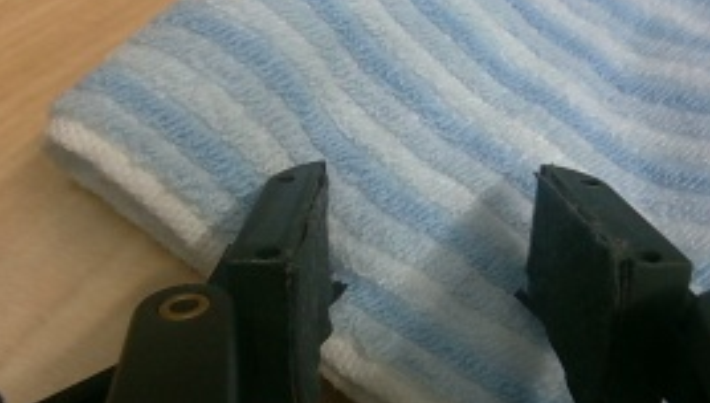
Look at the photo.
Operator: Distance of the towel seen at [557, 75] from the lens, in centimeters? Just the number.
Robot: 14.8
Operator: Distance of the spot at pixel [329, 70] from the lens, in centimeters? Just the number.
Robot: 11.8
Operator: Distance of the spot at pixel [653, 33] from the lens, in centimeters? Just the number.
Robot: 16.0
Operator: Distance of the spot at pixel [54, 388] from the lens, in centimeters? Just the number.
Robot: 10.1
Operator: Distance of the spot at pixel [608, 258] from the lens, in centimeters? Just the number.
Robot: 7.5
